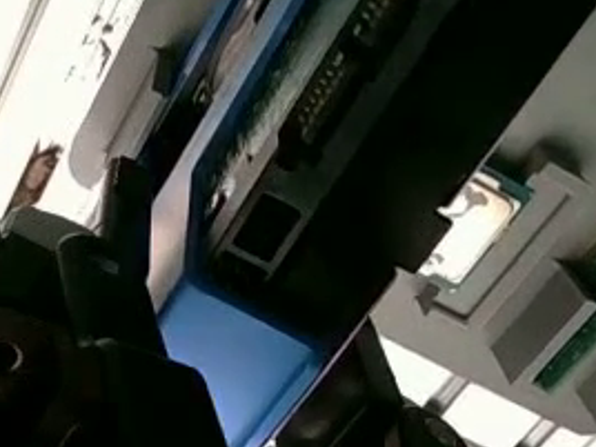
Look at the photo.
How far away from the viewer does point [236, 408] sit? 119 mm
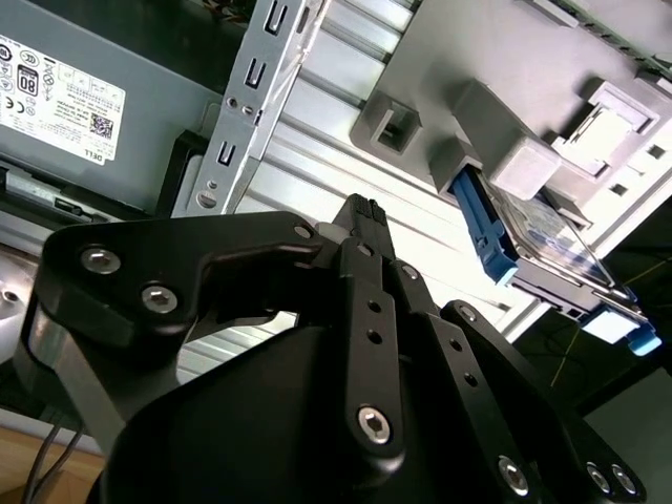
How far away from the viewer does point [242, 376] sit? 71 mm
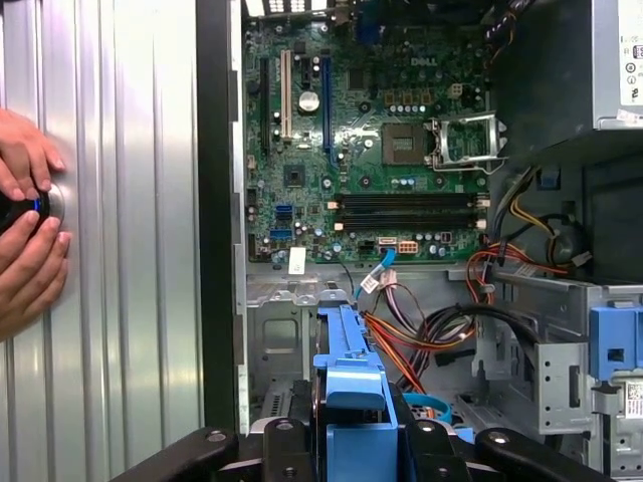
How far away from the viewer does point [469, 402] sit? 409 mm
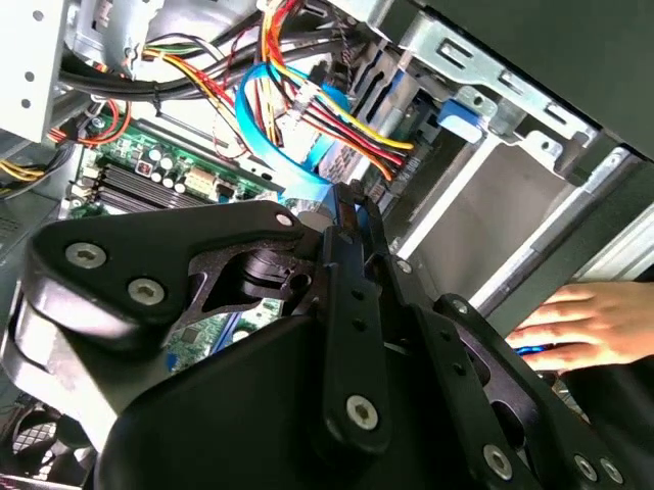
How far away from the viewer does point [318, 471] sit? 60 mm
